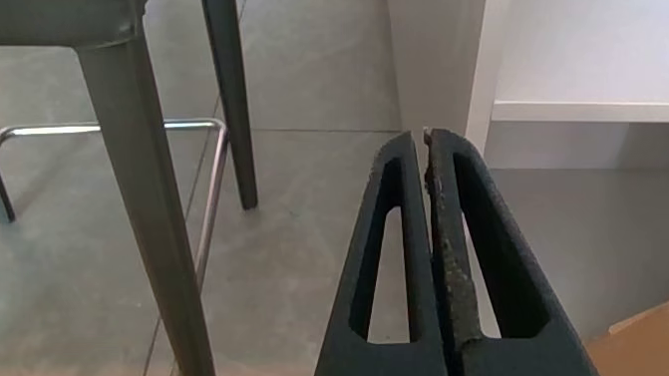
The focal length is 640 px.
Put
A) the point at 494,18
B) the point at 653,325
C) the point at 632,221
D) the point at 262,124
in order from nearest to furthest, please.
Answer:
the point at 494,18 < the point at 653,325 < the point at 632,221 < the point at 262,124

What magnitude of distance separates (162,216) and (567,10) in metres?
0.422

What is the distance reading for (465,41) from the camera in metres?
0.510

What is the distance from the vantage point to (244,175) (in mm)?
1027

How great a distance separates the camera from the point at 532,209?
89.5cm

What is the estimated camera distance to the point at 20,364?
0.862 metres

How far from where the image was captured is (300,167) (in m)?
1.155

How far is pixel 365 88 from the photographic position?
133.8 cm

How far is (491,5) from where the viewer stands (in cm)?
43.2

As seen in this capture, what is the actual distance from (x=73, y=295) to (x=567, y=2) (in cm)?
76.8

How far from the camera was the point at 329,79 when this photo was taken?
4.490ft

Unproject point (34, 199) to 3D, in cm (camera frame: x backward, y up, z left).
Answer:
(-110.0, -1.9, 49.6)

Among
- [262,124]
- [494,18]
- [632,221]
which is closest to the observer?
[494,18]

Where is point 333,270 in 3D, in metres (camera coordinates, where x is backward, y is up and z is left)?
(-0.979, -0.125, -0.001)

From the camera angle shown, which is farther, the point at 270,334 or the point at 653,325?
the point at 270,334

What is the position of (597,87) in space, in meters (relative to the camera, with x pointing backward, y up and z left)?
(-0.501, 0.082, -0.213)

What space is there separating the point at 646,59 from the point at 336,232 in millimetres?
592

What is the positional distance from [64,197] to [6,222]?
0.093 meters

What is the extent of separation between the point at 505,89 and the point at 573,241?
0.423 metres

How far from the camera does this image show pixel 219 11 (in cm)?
84.1

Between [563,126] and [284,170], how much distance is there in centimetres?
48.8

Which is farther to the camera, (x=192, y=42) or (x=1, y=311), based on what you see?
(x=192, y=42)

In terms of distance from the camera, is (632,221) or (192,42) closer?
(632,221)
